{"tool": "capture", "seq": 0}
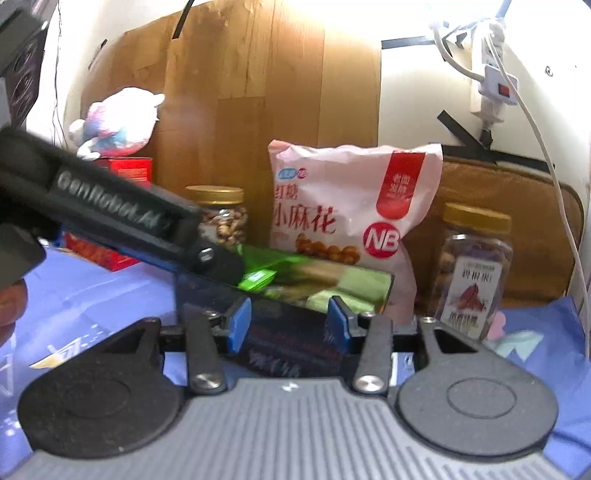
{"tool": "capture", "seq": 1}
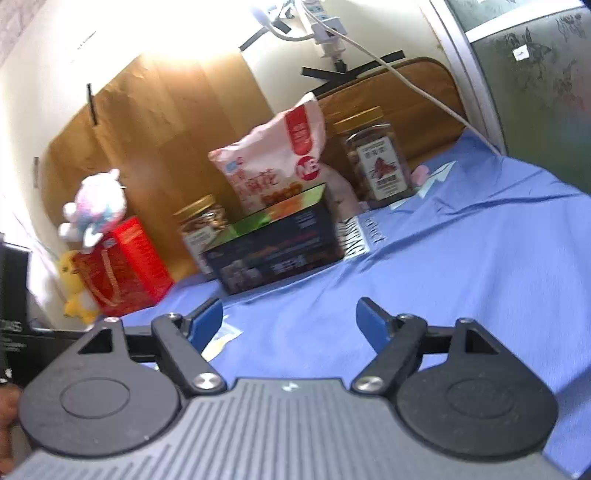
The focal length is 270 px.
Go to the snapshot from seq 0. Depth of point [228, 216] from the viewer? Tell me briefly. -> Along the camera's viewing axis, point [228, 216] is 381 mm out.
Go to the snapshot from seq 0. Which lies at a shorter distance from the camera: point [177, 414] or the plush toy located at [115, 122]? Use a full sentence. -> Between the plush toy located at [115, 122] and point [177, 414], the nearer to the camera turns out to be point [177, 414].
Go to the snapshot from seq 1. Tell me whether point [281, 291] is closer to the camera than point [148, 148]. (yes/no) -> yes
